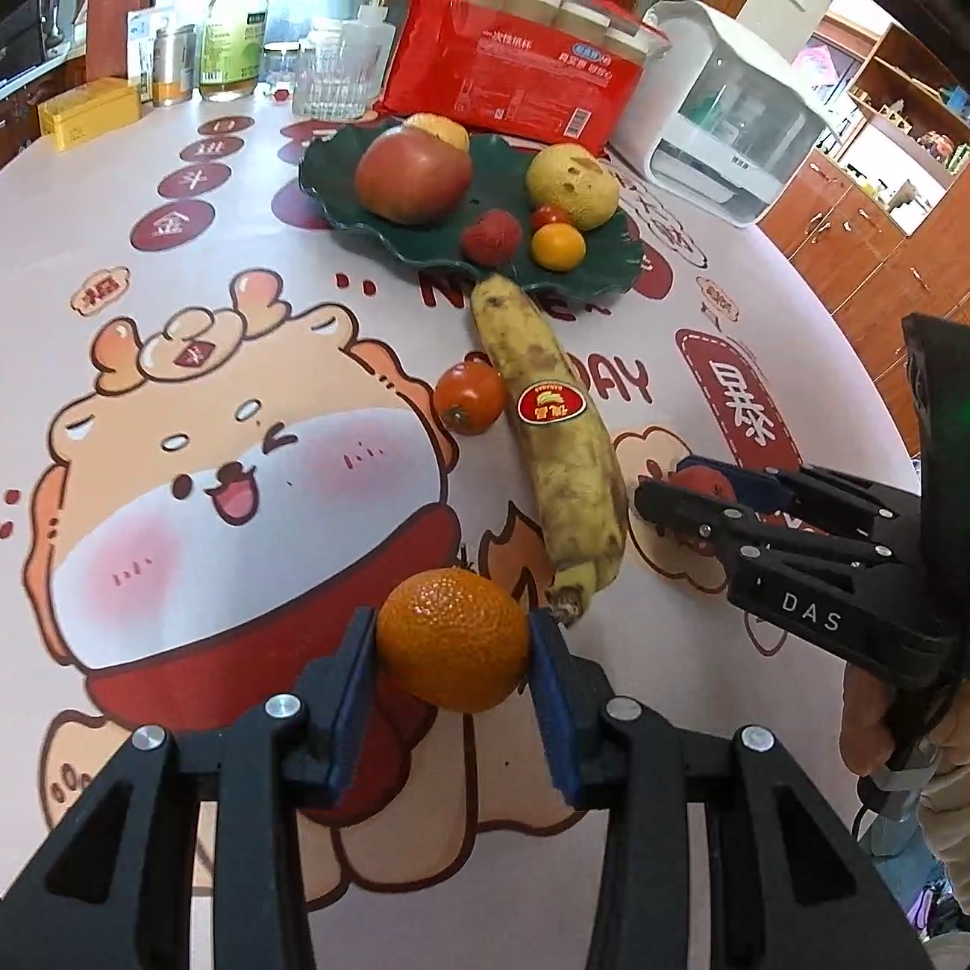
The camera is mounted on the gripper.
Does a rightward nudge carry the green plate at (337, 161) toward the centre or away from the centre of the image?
toward the centre
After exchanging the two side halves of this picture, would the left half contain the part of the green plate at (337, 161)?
no
